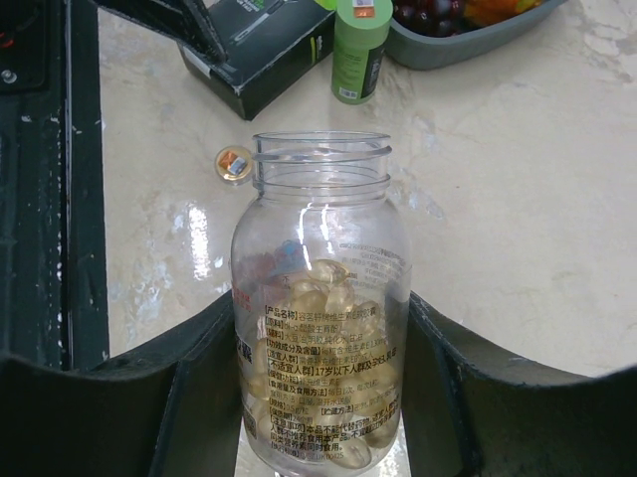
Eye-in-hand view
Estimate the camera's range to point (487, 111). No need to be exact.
Roughly 0.43m.

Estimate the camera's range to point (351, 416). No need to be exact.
Roughly 0.10m.

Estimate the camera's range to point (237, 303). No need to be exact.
Roughly 0.11m.

